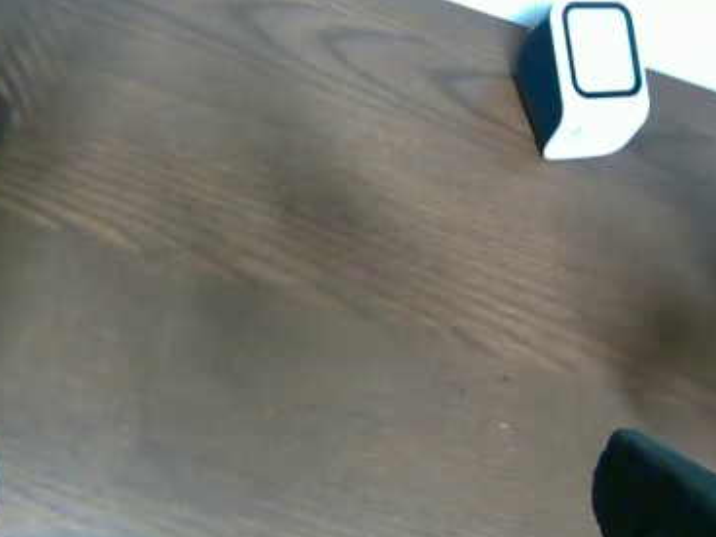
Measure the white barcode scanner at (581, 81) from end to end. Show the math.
Physical span ≈ 13.6 cm
Endpoints: (562, 3), (599, 155)
Span in pixels = √((599 − 562)² + (155 − 3)²) = 156 px
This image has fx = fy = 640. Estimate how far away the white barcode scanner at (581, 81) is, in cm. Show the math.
Distance = focal length × physical span / span in pixels = 640 × 13.6 / 156 = 55.8 cm
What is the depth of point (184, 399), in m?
0.428
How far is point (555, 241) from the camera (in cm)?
53.9
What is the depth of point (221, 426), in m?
0.425
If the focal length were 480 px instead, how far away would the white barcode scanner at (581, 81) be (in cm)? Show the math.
Distance = focal length × physical span / span in pixels = 480 × 13.6 / 156 = 41.8 cm
